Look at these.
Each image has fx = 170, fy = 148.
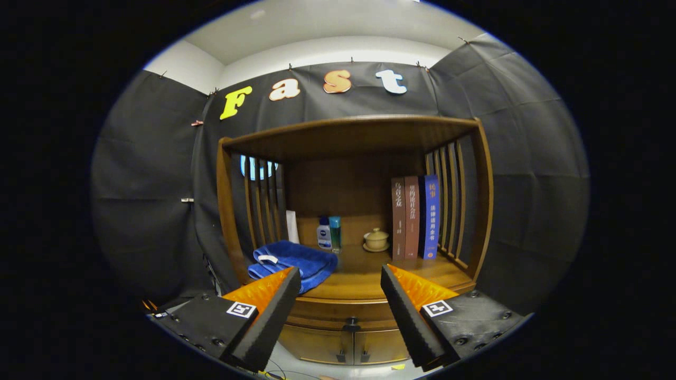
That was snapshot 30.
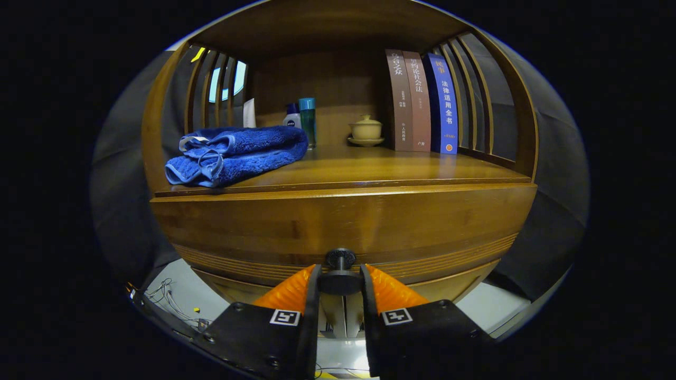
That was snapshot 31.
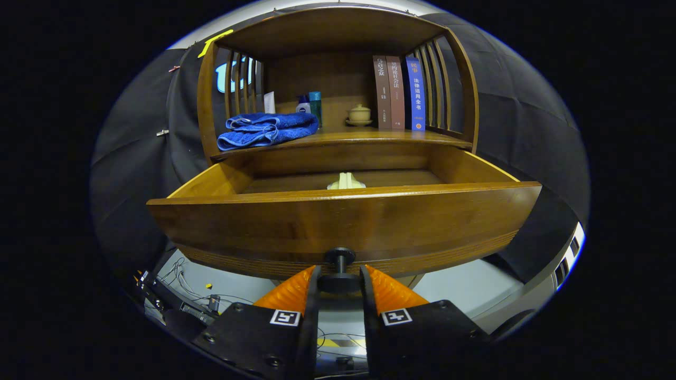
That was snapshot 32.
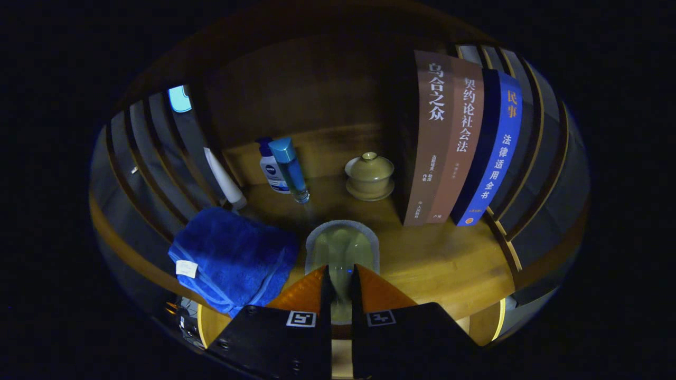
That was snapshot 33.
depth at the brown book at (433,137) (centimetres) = 14.0
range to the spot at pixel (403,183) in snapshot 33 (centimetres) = 24.7
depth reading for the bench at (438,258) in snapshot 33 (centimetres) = 19.7
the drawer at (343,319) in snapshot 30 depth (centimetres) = 26.9
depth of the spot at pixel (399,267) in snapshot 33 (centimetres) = 20.1
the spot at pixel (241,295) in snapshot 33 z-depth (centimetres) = 14.2
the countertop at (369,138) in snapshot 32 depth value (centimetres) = 26.6
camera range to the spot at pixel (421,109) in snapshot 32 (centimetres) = 36.3
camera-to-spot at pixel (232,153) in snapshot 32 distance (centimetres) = 26.7
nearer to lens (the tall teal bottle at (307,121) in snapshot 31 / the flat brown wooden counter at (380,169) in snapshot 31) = flat brown wooden counter
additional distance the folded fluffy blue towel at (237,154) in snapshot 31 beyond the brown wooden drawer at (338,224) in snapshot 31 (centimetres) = 2.8
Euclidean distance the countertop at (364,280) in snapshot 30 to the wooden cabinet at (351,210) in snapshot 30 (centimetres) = 31.7
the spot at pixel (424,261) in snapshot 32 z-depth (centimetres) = 14.4
